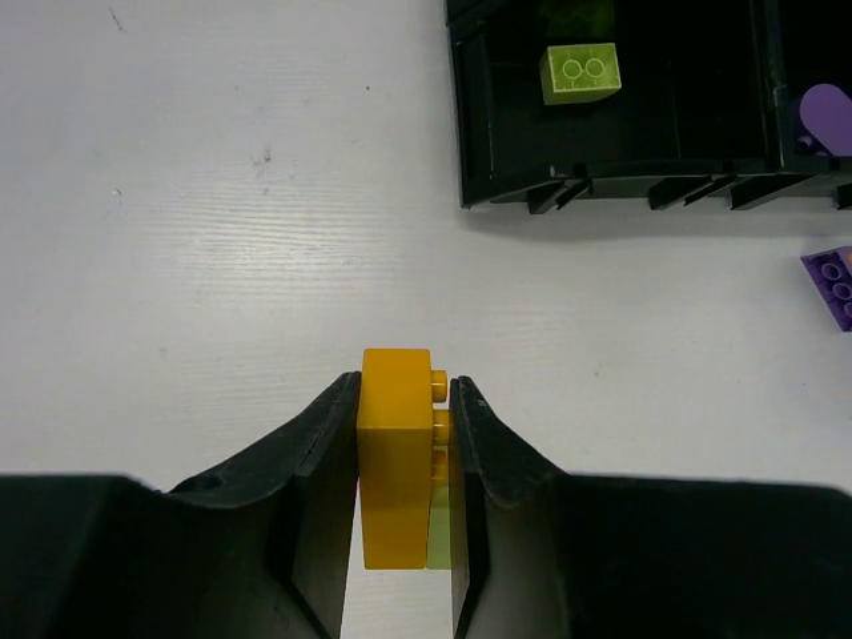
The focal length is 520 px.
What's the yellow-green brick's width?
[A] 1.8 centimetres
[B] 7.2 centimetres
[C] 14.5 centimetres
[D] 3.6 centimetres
D
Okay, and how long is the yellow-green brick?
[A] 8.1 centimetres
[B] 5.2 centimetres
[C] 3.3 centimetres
B
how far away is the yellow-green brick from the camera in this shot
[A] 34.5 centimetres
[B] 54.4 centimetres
A
